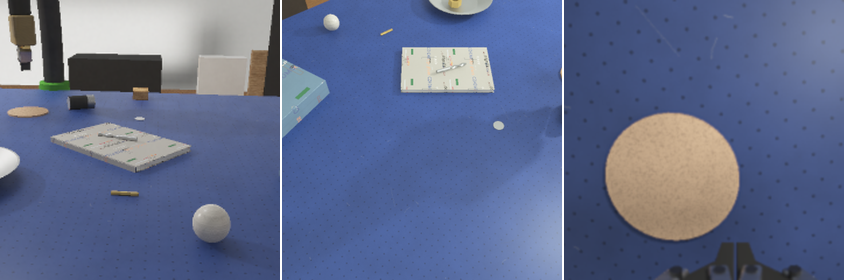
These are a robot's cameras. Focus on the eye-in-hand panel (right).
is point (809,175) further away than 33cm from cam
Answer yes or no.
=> No
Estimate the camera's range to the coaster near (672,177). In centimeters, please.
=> The coaster near (672,177) sits about 22.8cm away.
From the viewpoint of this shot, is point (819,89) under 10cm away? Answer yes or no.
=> No
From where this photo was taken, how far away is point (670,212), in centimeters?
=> Point (670,212) sits about 23.4cm away.
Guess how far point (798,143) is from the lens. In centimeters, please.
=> Somewhere near 21.6cm.
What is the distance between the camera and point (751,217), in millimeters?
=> Roughly 233mm.
